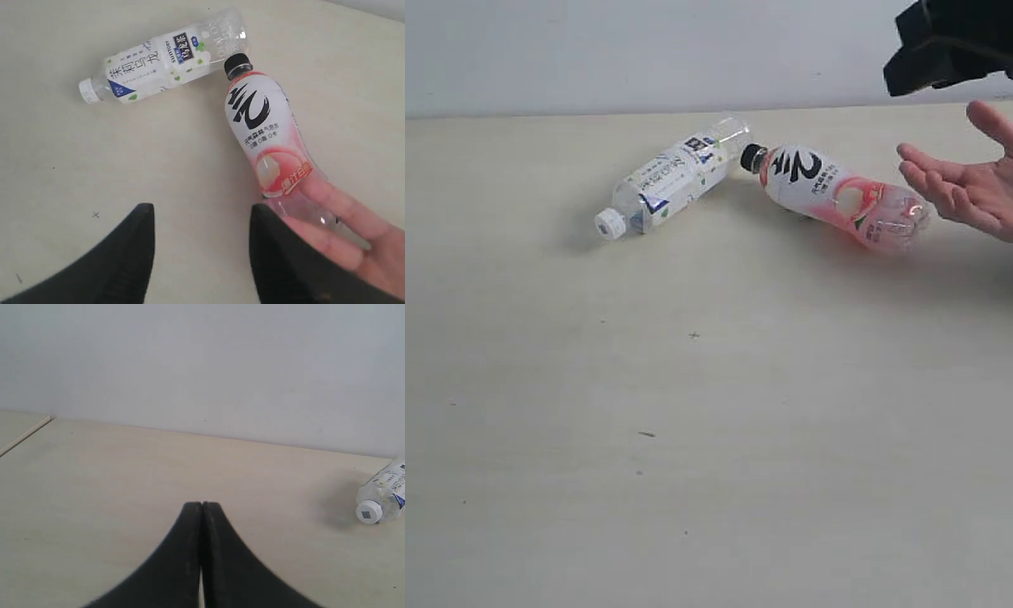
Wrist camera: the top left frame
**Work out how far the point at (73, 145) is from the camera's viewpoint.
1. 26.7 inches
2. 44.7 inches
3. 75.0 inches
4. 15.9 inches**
4. 15.9 inches

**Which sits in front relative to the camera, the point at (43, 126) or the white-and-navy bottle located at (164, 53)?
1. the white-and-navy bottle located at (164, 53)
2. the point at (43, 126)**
1. the white-and-navy bottle located at (164, 53)

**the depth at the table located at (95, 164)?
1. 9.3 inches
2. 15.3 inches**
2. 15.3 inches

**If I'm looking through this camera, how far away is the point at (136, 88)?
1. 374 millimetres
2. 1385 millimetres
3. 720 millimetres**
1. 374 millimetres

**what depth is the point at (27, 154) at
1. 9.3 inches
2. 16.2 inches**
2. 16.2 inches

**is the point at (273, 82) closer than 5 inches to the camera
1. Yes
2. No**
2. No

